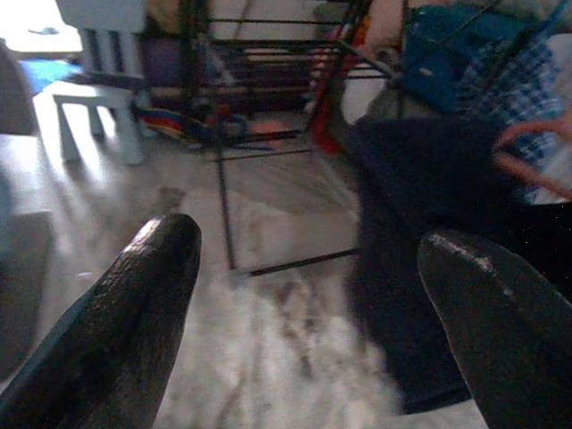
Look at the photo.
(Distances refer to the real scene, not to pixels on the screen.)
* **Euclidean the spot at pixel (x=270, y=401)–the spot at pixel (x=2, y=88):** 77.8 cm
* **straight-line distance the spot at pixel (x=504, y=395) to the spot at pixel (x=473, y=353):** 1.0 cm
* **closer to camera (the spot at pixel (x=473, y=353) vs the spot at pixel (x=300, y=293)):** The spot at pixel (x=473, y=353)
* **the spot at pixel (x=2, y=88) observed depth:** 52.8 cm
